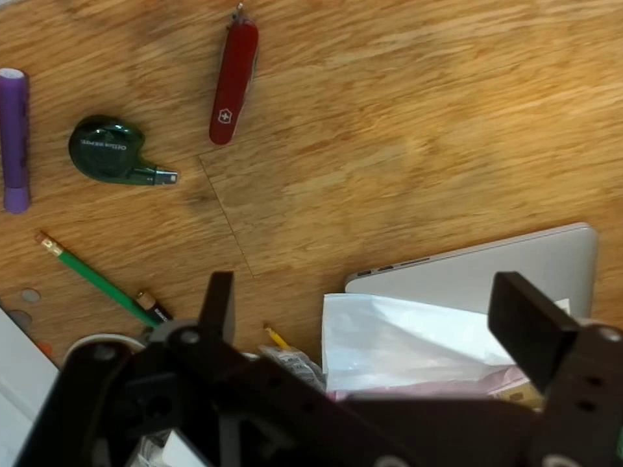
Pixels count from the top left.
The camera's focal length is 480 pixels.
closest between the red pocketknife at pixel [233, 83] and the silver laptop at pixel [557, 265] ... the red pocketknife
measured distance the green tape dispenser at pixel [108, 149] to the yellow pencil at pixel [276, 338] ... 10.0 in
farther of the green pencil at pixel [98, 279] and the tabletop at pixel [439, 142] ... the green pencil
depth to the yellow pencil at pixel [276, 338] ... 19.4 in
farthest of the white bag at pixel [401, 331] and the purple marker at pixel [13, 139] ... the white bag
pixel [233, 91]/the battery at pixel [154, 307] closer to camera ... pixel [233, 91]
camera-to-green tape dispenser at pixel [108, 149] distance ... 13.5 in
